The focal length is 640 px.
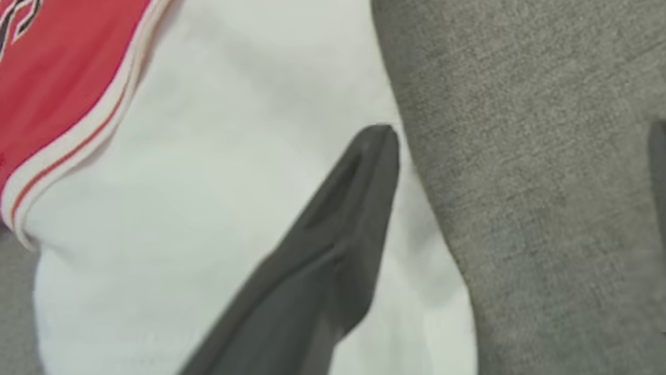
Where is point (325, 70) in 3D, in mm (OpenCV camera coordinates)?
(-2, -25, 139)

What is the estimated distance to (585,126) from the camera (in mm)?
110

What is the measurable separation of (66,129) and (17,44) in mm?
64

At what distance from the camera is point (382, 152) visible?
0.097 m

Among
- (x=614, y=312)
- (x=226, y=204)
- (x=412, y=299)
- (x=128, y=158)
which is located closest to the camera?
(x=614, y=312)

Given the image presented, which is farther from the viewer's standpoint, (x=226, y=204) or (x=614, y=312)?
(x=226, y=204)

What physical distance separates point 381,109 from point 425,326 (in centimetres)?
4.3

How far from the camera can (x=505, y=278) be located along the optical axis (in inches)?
4.67

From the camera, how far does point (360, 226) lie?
0.086 meters

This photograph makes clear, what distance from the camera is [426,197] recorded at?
130 millimetres

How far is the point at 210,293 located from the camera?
0.158m

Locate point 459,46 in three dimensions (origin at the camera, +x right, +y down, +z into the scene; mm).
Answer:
(25, -29, 129)

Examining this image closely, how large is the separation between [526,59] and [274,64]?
59 mm

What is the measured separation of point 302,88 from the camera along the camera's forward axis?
14.4 centimetres

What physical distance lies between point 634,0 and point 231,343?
0.282 ft

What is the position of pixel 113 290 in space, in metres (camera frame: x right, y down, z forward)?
(-0.051, 0.024, 0.175)

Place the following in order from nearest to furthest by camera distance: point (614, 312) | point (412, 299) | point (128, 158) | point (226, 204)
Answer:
point (614, 312)
point (412, 299)
point (226, 204)
point (128, 158)

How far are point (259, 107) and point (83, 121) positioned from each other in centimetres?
6.4

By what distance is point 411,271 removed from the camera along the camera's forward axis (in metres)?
0.128

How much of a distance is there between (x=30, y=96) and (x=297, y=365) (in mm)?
179

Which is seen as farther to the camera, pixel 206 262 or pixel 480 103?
pixel 206 262

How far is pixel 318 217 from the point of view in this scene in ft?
0.292
